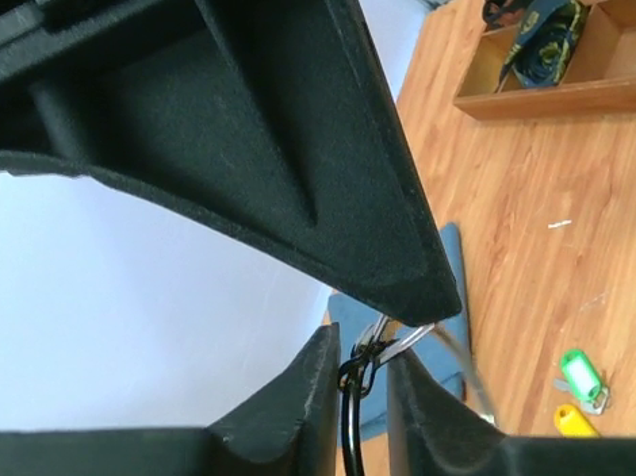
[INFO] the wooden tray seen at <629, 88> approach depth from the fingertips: 0.316 meters.
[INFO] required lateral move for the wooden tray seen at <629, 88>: Right.
